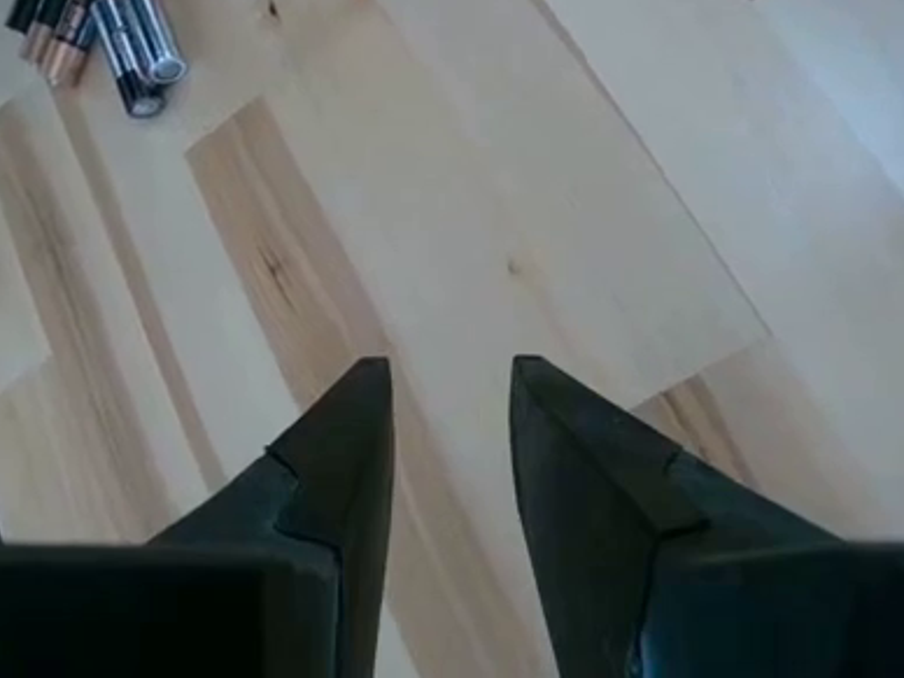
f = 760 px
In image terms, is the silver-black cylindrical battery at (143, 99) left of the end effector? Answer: yep
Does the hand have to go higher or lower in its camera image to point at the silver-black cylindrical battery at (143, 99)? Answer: up
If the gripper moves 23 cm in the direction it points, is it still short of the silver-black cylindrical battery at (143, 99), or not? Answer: nope
